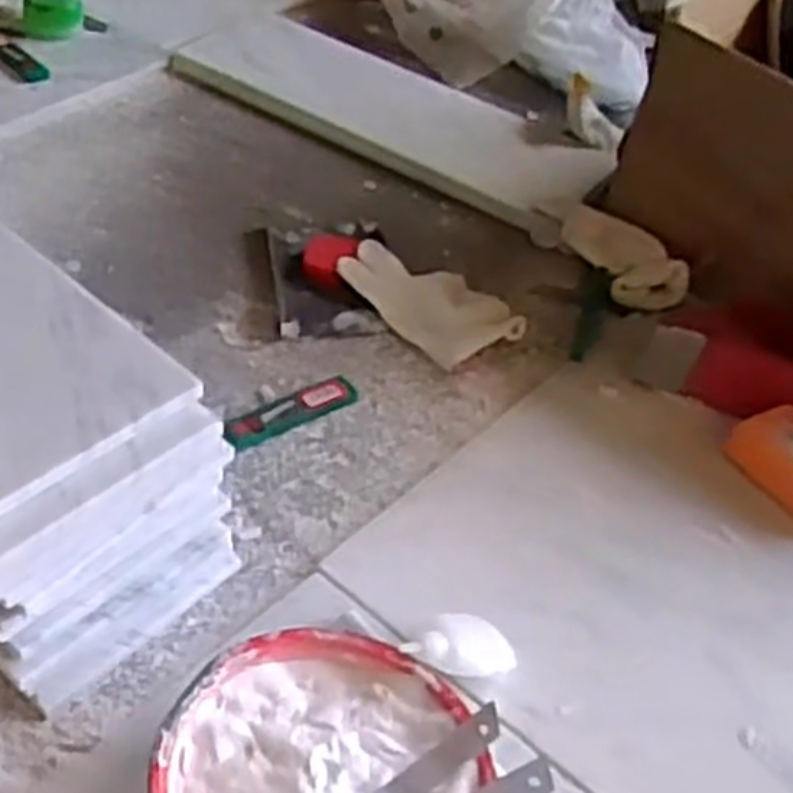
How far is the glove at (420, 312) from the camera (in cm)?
89.7
